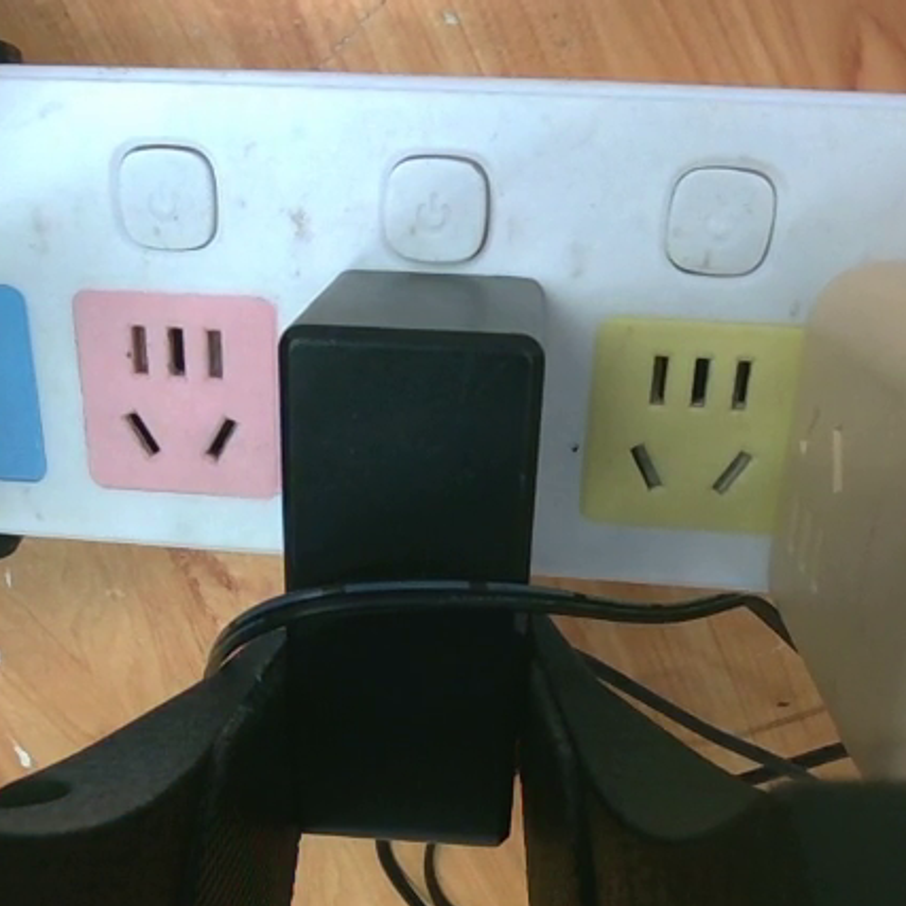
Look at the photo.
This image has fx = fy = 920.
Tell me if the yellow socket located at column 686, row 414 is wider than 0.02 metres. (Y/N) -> Y
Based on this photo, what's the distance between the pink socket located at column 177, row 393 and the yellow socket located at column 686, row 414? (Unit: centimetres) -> It's about 8.3 centimetres.
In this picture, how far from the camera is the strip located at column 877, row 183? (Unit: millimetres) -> Close to 131 millimetres.
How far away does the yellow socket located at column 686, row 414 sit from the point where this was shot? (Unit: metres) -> That's 0.144 metres.
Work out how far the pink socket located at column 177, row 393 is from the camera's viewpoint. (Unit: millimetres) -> I'd say 151 millimetres.
